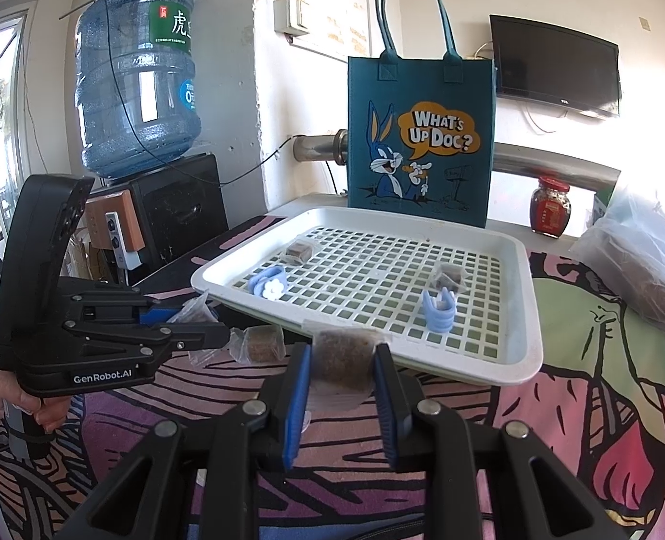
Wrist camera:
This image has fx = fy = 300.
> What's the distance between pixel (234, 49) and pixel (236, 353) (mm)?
Looks like 587 mm.
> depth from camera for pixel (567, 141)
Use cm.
About 105.8 cm from the camera.
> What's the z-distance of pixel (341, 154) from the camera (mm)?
I'd say 597 mm.
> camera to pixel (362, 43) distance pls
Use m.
Maybe 0.824 m.
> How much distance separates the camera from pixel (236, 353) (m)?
About 0.213 m.
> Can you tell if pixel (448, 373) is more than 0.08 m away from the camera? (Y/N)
Y
